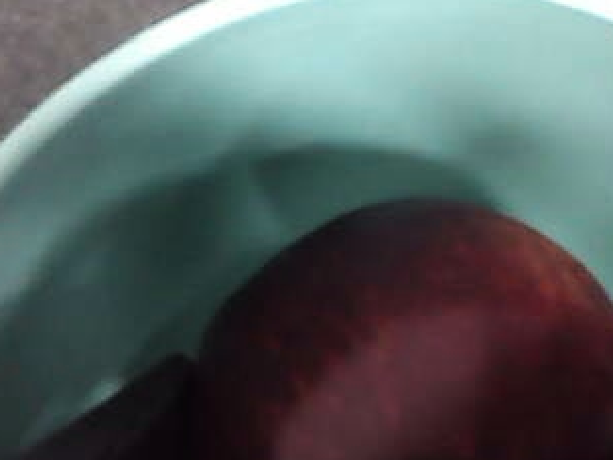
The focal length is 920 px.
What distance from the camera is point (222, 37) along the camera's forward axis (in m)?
0.10

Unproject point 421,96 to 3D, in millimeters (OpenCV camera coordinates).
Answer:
(17, -19, 132)

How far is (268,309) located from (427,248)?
20 mm

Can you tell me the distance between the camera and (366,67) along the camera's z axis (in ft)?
0.40

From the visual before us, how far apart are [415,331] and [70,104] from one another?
43 millimetres

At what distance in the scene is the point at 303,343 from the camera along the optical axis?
0.10m

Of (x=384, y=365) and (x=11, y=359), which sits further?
(x=11, y=359)

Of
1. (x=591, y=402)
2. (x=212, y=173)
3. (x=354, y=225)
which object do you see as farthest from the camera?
(x=212, y=173)

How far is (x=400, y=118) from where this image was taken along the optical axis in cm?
13.9

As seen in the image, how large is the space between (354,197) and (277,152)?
19 millimetres

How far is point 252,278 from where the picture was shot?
0.12 m

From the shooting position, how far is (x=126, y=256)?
137 millimetres

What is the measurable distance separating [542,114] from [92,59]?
2.91 inches

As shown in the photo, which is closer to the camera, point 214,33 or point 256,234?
point 214,33

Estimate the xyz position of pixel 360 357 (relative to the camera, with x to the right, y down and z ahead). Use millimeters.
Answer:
(6, 13, 97)

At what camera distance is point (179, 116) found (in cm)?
11.6

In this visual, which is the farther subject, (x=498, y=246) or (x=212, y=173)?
(x=212, y=173)

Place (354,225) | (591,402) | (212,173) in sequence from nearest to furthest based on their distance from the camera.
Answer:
(591,402) < (354,225) < (212,173)

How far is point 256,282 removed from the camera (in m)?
0.12

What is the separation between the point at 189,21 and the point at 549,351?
51 mm

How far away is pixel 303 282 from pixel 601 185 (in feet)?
0.19

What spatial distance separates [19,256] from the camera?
111 millimetres

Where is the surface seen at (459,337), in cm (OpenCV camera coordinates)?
(1.6, 1.1, 9.5)
